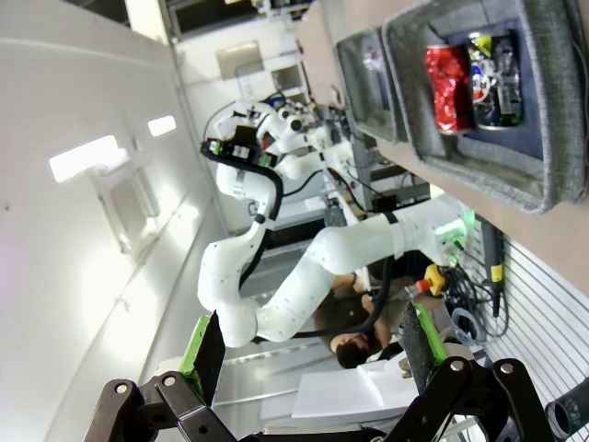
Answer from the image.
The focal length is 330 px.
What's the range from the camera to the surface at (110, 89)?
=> about 2.67 m
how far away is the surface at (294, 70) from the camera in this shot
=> about 4.92 m
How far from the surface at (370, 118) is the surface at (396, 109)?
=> about 0.28 m
